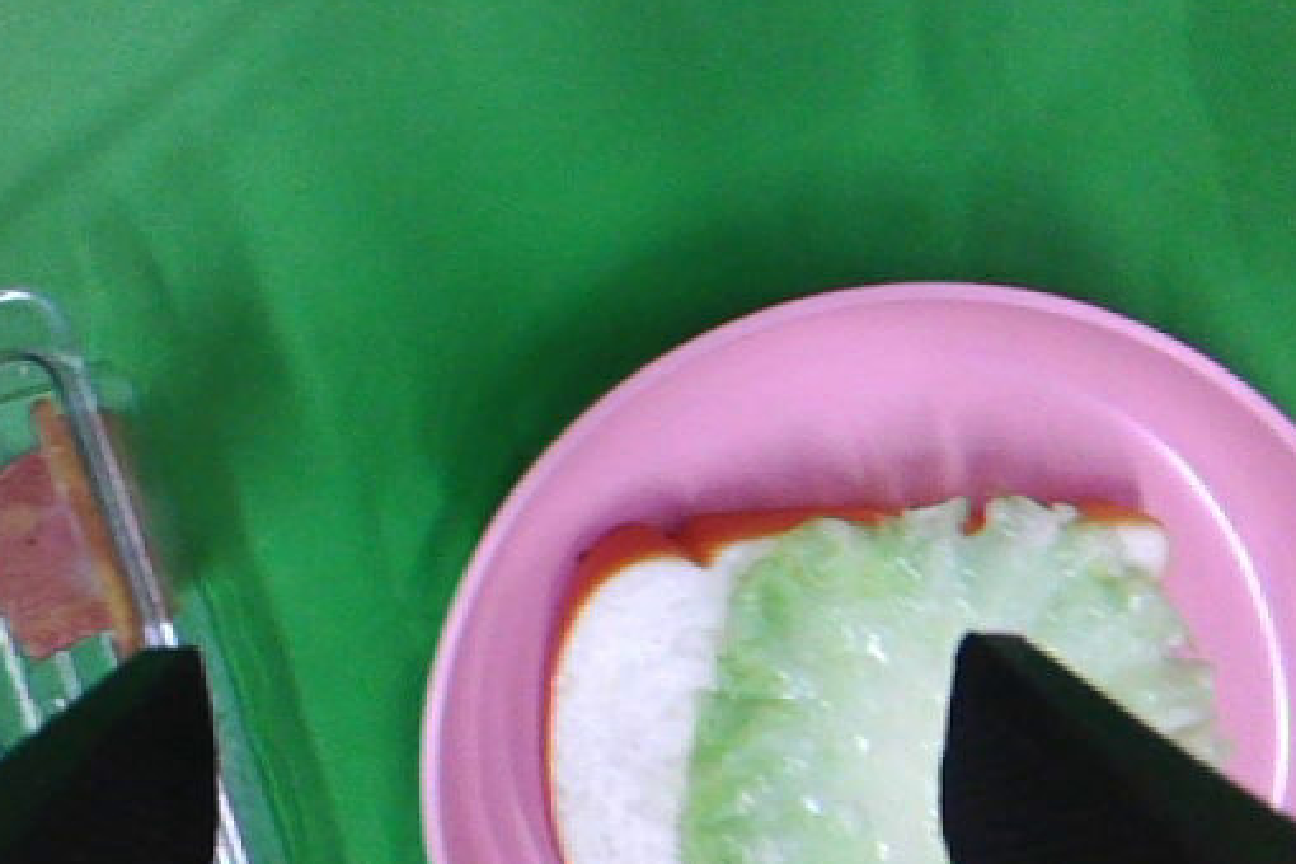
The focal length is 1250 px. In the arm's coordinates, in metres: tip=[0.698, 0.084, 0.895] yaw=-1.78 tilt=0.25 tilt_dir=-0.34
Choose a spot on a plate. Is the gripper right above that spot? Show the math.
Plate: pixel (888, 397)
Where the gripper would land: (539, 485)
Gap right in the picture ≈ 0.076 m
Gap up in the picture ≈ 0.016 m
Picture right, in the arm's axes = (cos(yaw), sin(yaw)) = (cos(-1.78), sin(-1.78)) = (-0.208, -0.978)
Picture up, in the arm's axes = (-sin(yaw), cos(yaw)) = (0.978, -0.208)
Move = gap right × picture right + gap up × picture up = 0.076 × (-0.208, -0.978) + 0.016 × (0.978, -0.208) = (0.000, -0.078) m
Goal = tip + move = (0.698, 0.084) + (0.000, -0.078) = (0.698, 0.006) m
Distance to move = √(0.000² + (-0.078)²) = 0.078 m
Lined up (within 0.02 m)? 0.078 ≥ 0.02, so no
